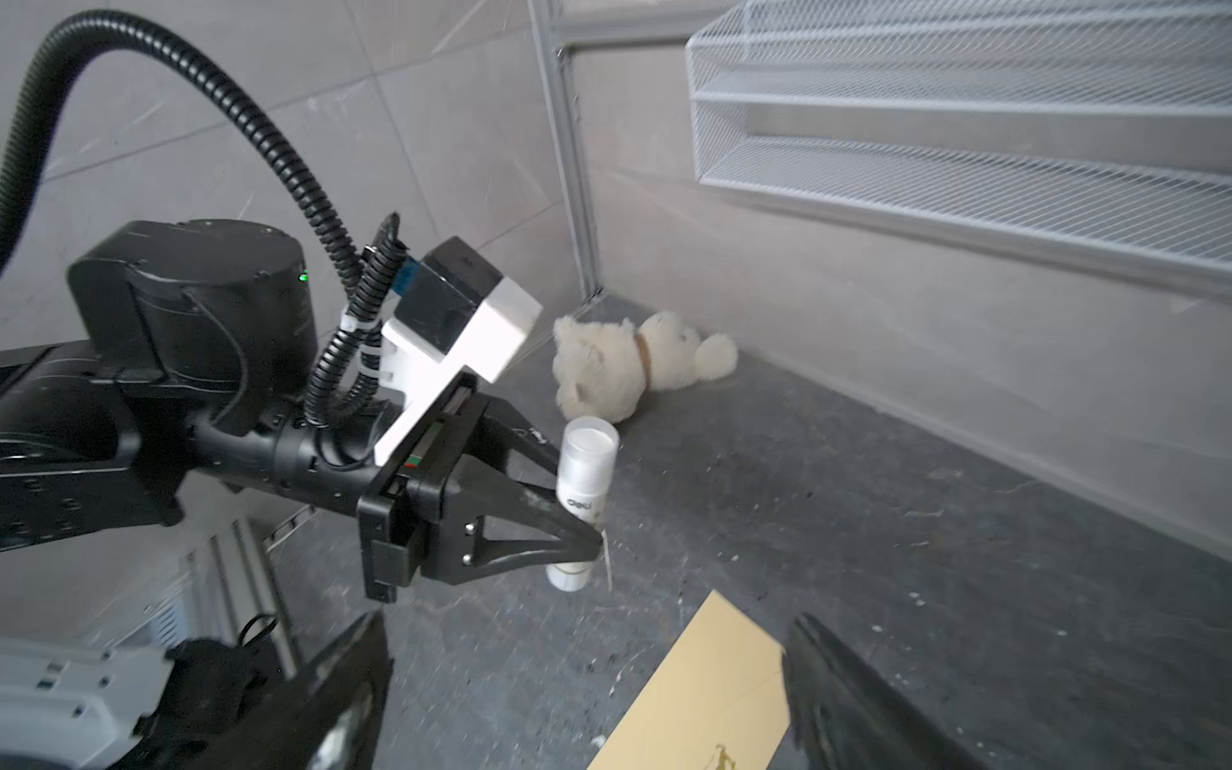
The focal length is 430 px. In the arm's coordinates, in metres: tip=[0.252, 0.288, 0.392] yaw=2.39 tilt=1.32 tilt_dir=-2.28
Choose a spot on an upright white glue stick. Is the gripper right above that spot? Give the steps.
Upright white glue stick: pixel (586, 467)
Where the gripper would land: below the picture
Gap right in the picture ≈ -0.006 m
Gap up in the picture ≈ 0.086 m
Picture right, in the arm's axes = (cos(yaw), sin(yaw)) = (cos(2.39), sin(2.39)) = (-0.731, 0.683)
Picture up, in the arm's axes = (-sin(yaw), cos(yaw)) = (-0.683, -0.731)
Move = gap right × picture right + gap up × picture up = -0.006 × (-0.731, 0.683) + 0.086 × (-0.683, -0.731) = (-0.054, -0.067) m
Target = tip + move = (0.252, 0.288) + (-0.054, -0.067) = (0.198, 0.221) m
Length of the move = √((-0.054)² + (-0.067)²) = 0.086 m
Lined up (within 0.02 m)? 0.086 ≥ 0.02, so no
